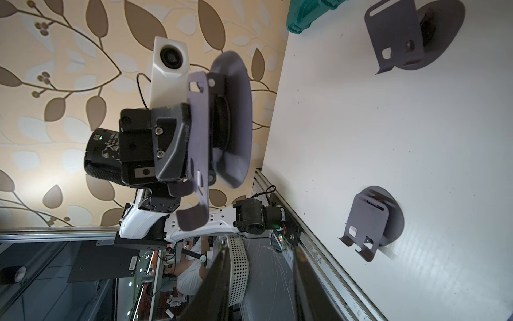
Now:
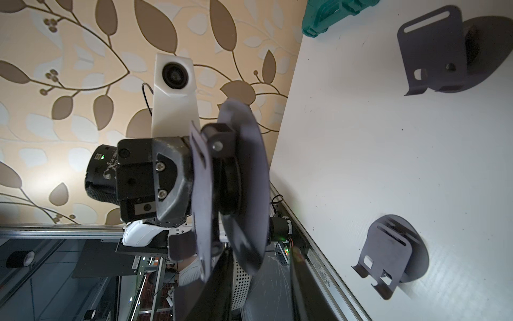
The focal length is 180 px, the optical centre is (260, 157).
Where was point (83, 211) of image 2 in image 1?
[78, 213]
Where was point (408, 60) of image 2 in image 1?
[375, 41]
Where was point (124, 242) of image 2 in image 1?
[121, 234]
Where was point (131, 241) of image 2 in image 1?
[128, 232]
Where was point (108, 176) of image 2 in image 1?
[106, 155]
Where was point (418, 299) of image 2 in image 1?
[396, 257]
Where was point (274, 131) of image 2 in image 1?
[265, 126]
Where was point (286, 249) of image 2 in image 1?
[280, 236]
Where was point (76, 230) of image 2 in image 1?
[71, 232]
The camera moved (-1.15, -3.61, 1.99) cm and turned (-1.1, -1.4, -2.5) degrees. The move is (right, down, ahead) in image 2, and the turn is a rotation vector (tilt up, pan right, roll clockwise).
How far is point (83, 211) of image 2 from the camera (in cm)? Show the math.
In image 1: (78, 213)
Lens distortion: small
With the camera's turn undone = (78, 213) rotated by (1.1, 1.4, 2.5) degrees = (85, 200)
Disparity in y = 200 - 211 = -11 px
Pixels from centre = 200 - 157 = 43 px
Depth = (focal length * move down - pixels from centre * move ahead) / disparity = (180 * (-3.61) - 43 * 1.99) / (-11) = (-649.8 - 85.57) / (-11) = -735.37 / (-11) = 66.9 cm
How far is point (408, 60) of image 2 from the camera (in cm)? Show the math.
In image 1: (375, 41)
Lens distortion: small, but non-square pixels can throw off triangulation
Depth by eye ~ 22.9 cm
